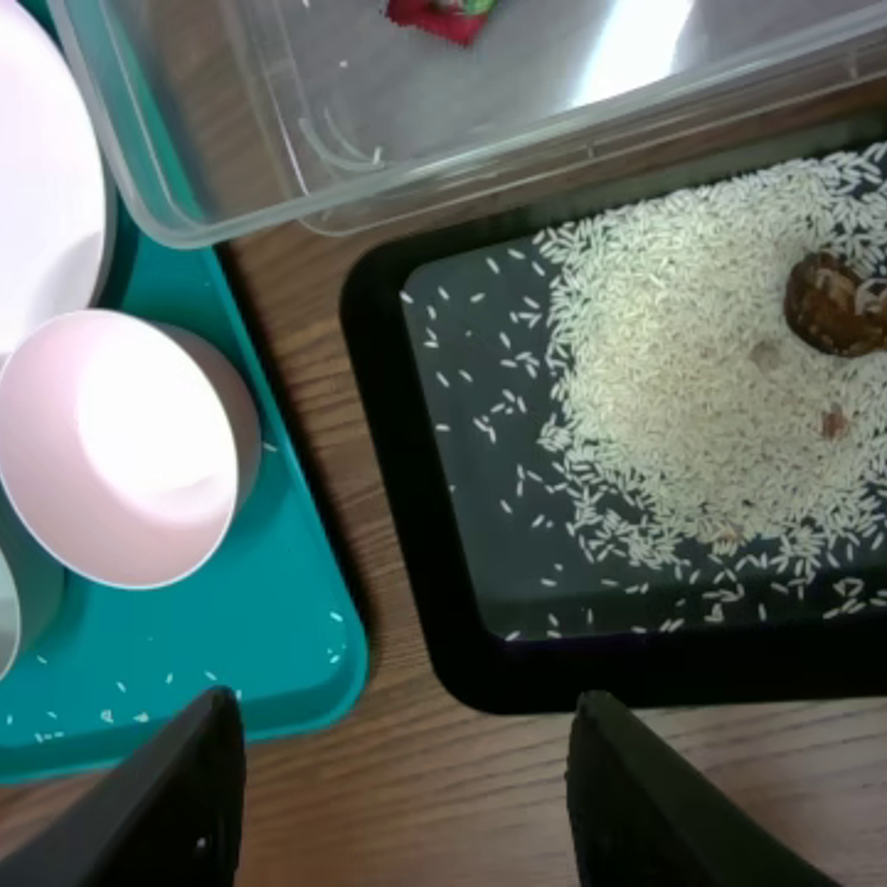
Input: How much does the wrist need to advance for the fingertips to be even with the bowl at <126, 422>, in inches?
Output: Around 10.3 in.
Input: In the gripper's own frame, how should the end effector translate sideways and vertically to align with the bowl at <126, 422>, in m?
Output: Left 0.127 m, then down 0.073 m.
